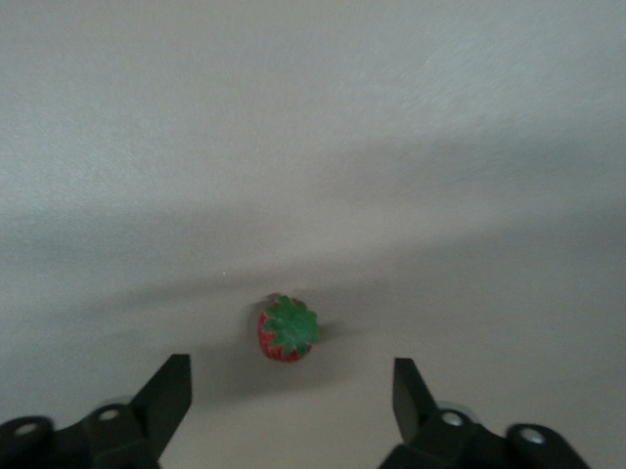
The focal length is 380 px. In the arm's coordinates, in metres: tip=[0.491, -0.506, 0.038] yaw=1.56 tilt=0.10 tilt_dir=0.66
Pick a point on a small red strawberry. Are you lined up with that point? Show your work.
Small red strawberry: at (288, 326)
Spot straight below the gripper: (292, 358)
Offset right in the picture ≈ -0.002 m
Offset up in the picture ≈ 0.016 m
Picture right, in the arm's axes = (cos(yaw), sin(yaw)) = (cos(1.56), sin(1.56)) = (0.011, 1.000)
Picture up, in the arm's axes = (-sin(yaw), cos(yaw)) = (-1.000, 0.011)
Move = offset right * picture right + offset up * picture up = -0.002 * (0.011, 1.000) + 0.016 * (-1.000, 0.011) = (-0.016, -0.002) m
Target = tip + move = (0.491, -0.506) + (-0.016, -0.002) = (0.475, -0.508) m
Length of the move = sqrt((-0.016)^2 + (-0.002)^2) = 0.016 m
Lined up (within 0.02 m)? 0.016 < 0.02, so yes
